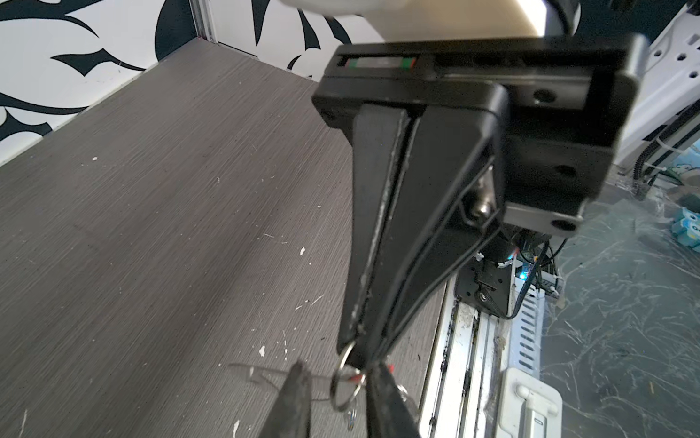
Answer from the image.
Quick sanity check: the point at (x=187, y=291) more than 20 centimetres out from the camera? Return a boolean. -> true
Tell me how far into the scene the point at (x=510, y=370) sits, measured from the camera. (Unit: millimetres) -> It's 394 millimetres away.
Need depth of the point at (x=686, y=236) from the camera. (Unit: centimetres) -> 54.8 centimetres or so.
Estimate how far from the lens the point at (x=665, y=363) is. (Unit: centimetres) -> The depth is 43.7 centimetres.
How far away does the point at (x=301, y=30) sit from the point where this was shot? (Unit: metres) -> Its depth is about 0.702 metres.
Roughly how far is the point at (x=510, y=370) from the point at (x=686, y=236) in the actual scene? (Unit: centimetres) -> They're about 42.1 centimetres apart.
